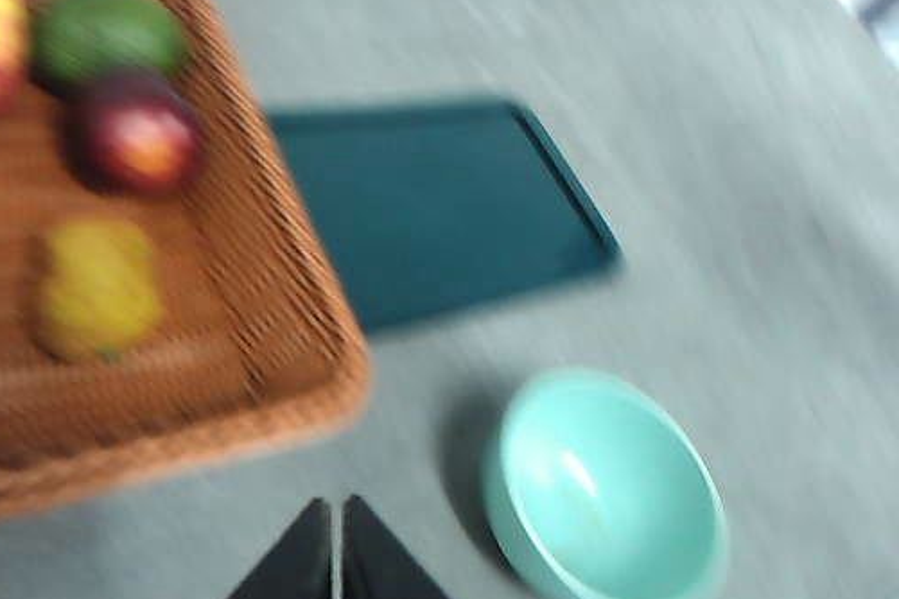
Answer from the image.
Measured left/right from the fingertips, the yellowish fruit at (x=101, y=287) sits 0.099 m to the left.
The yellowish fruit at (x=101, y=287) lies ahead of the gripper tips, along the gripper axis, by 0.216 m.
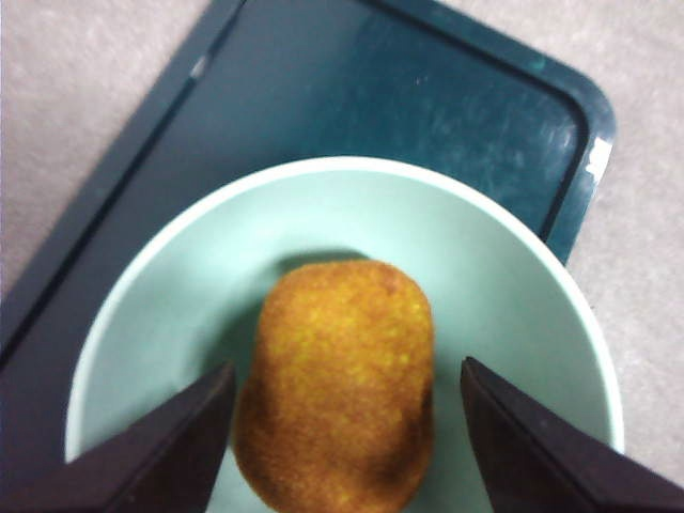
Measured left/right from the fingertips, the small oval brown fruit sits 0.004 m to the left.
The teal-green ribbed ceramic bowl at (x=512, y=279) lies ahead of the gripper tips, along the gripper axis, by 0.012 m.
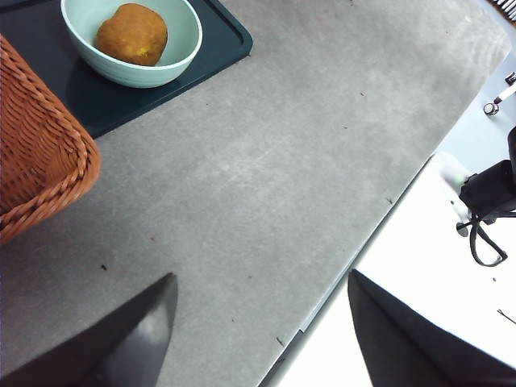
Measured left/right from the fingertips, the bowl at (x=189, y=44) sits 0.074 m to the left.
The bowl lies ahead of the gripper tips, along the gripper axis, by 0.285 m.
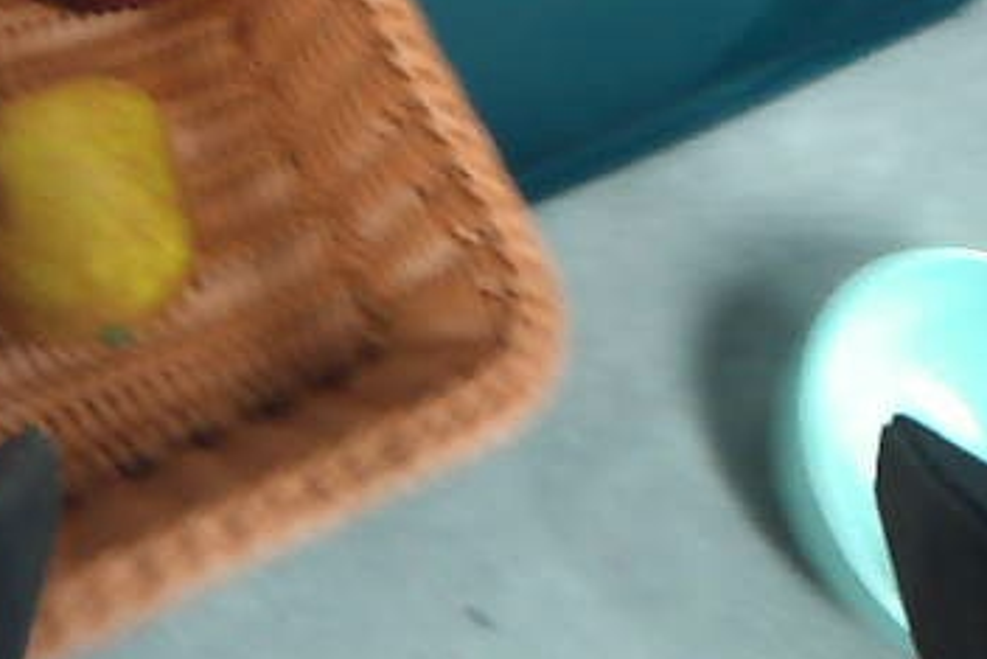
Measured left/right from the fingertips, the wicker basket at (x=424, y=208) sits 0.014 m to the left.
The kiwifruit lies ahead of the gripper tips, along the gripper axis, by 0.179 m.
